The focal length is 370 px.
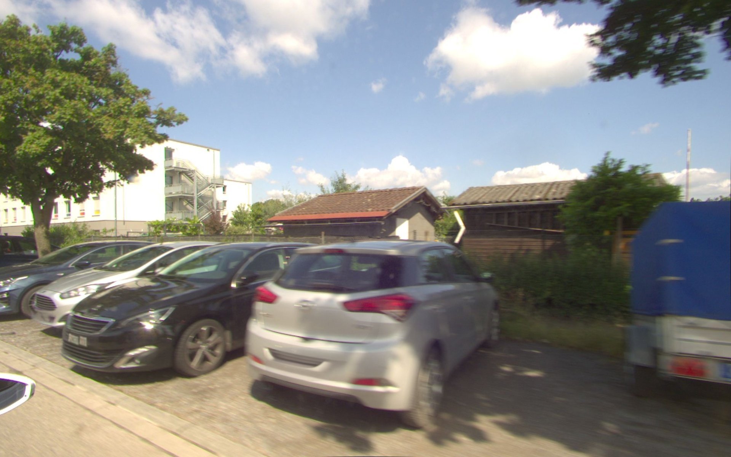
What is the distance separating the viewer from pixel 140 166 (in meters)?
10.5

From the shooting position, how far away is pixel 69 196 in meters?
10.7

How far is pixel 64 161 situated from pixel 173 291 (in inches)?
316

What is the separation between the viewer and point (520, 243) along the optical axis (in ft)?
33.6

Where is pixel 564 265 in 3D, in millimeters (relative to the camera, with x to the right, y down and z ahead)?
(4237, 612, 7979)

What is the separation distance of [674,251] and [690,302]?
1.25 ft

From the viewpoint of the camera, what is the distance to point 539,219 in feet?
32.5

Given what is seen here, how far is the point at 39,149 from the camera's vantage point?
7766 millimetres

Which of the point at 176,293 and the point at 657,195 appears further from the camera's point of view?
the point at 657,195

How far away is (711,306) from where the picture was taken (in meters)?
2.75

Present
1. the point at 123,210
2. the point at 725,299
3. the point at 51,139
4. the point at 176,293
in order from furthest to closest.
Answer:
1. the point at 123,210
2. the point at 51,139
3. the point at 176,293
4. the point at 725,299

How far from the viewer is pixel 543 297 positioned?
7566 millimetres

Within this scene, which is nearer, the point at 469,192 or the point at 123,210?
the point at 469,192

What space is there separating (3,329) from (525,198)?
37.4ft

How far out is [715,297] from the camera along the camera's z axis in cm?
273

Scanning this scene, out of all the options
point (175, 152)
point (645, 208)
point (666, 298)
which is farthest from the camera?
point (175, 152)

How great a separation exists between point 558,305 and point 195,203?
133 feet

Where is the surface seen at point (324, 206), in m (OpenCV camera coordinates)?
(-1.59, -1.07, 14.44)

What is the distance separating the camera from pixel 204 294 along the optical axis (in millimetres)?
4291

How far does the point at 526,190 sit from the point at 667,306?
28.2 feet

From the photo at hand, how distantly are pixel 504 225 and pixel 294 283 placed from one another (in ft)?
27.8

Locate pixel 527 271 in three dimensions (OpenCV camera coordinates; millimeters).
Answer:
(3367, 719, 7797)

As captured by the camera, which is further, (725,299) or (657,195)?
(657,195)
